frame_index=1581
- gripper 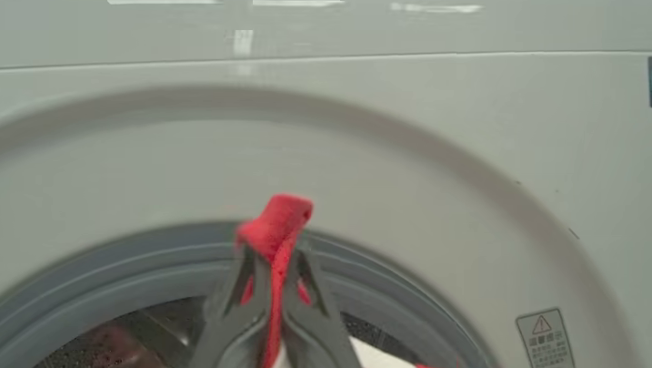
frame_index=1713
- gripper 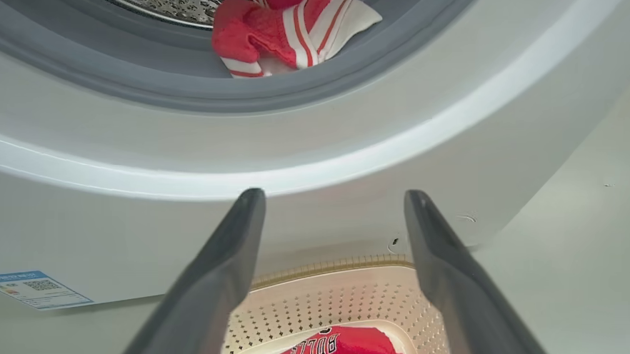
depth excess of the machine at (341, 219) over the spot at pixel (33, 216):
2.9 in
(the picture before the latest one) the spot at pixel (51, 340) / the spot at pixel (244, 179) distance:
4.3 in
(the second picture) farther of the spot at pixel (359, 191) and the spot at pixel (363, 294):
the spot at pixel (363, 294)
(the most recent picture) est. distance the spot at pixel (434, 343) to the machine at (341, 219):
6.8 in
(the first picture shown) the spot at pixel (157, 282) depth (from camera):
7.3 in
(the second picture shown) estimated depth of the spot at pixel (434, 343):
14.3 in
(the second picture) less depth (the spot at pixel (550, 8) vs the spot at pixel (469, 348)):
the spot at pixel (469, 348)
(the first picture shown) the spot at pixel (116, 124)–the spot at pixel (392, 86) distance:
4.7 in
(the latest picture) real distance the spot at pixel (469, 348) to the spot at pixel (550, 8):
9.1 in
